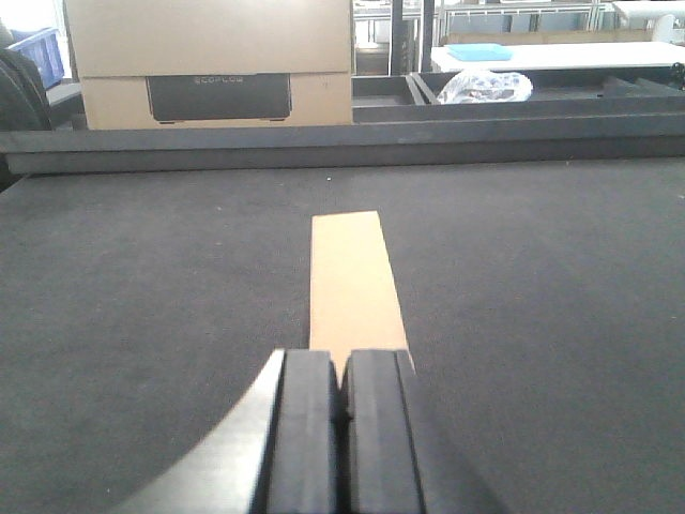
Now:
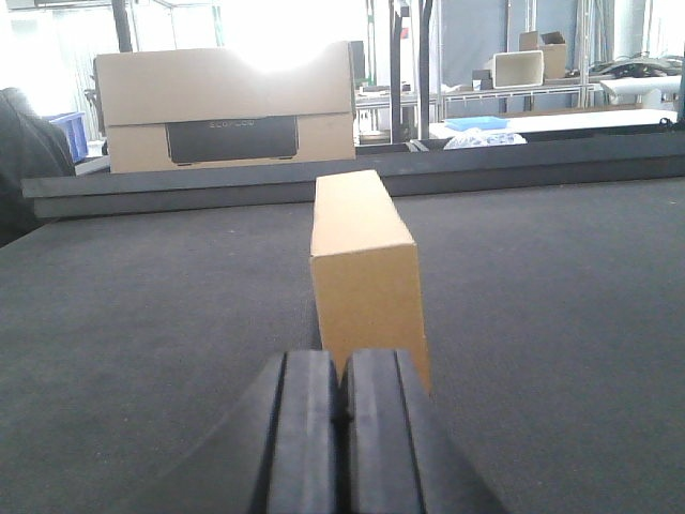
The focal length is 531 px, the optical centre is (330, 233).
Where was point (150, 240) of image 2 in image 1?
[132, 216]
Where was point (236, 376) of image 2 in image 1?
hidden
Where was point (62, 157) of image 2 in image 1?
[34, 95]
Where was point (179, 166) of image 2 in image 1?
[161, 124]
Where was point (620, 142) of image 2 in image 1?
[634, 119]
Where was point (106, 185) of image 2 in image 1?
[83, 143]
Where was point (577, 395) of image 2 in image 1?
[575, 482]
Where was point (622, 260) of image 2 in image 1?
[627, 282]
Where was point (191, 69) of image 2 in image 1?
[173, 16]
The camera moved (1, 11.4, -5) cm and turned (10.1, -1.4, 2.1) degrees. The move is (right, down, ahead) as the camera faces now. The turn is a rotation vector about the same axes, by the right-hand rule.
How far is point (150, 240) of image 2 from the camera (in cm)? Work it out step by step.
Match in image 1: (132, 216)
Lens distortion: small
Corrected for the turn = (132, 216) rotated by (-10.1, 1.4, -2.1) degrees = (146, 317)
Shift in y = 317 − 240 = 77 px
Pixels from centre = 317 − 233 = 84 px
Depth = (focal length × move down − pixels from centre × move ahead) ÷ shift = (531 × 11.4 − 84 × (-5)) ÷ 77 = (6053.4 − (-420)) ÷ 77 = 6473.4 ÷ 77 = 84.1 cm
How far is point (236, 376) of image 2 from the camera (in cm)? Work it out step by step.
Match in image 1: hidden, so can't triangulate
Depth by eye ≈ 44.1 cm
